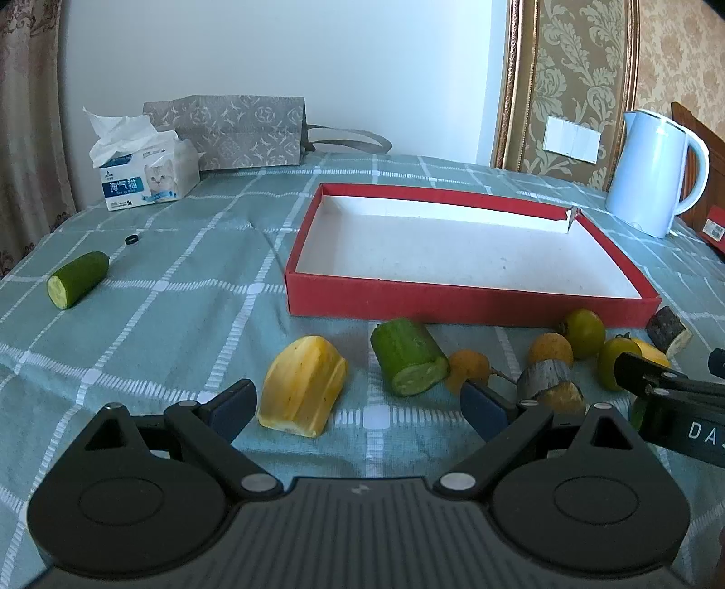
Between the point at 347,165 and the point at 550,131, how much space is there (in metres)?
0.52

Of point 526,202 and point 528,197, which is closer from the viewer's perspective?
point 526,202

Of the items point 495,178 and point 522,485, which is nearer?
point 522,485

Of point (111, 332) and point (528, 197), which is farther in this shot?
point (528, 197)

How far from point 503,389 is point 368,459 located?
89mm

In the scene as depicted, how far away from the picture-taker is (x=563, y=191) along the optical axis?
557 mm

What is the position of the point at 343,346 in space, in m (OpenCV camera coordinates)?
(-0.010, 0.027, 0.203)

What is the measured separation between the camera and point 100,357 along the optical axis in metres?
0.18

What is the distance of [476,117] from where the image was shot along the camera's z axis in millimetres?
714

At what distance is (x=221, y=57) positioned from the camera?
0.62 metres

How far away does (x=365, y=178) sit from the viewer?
0.48 meters

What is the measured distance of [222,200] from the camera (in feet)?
1.30

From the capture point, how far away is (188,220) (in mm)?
344

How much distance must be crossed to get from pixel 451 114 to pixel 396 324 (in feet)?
2.43

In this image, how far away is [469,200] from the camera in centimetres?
35.6

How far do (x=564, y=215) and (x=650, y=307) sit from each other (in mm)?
186

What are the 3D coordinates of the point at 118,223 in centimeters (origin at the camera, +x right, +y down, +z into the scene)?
(-30.7, -10.1, 34.6)
